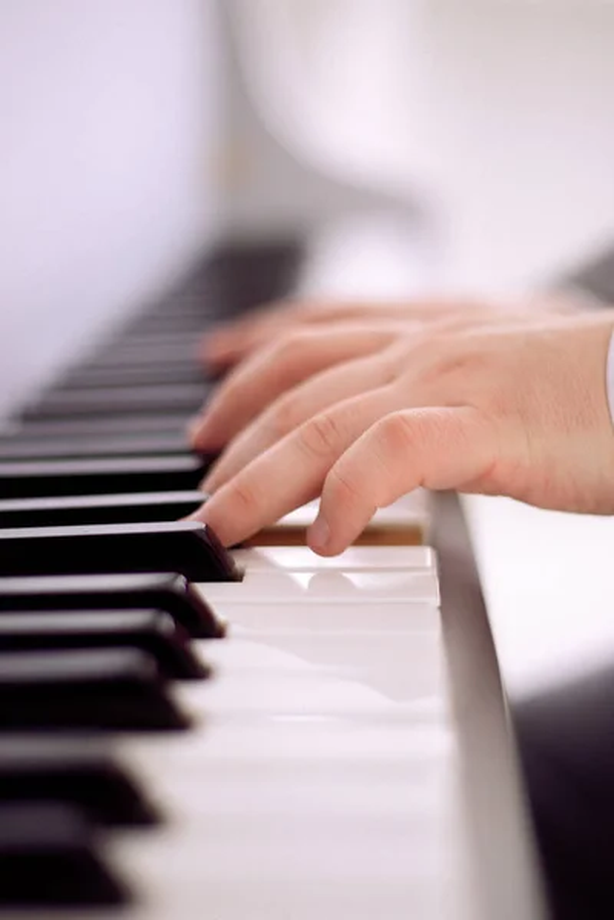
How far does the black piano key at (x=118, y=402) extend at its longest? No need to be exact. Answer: Around 85 mm
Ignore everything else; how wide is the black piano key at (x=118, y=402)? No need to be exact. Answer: Around 12 mm
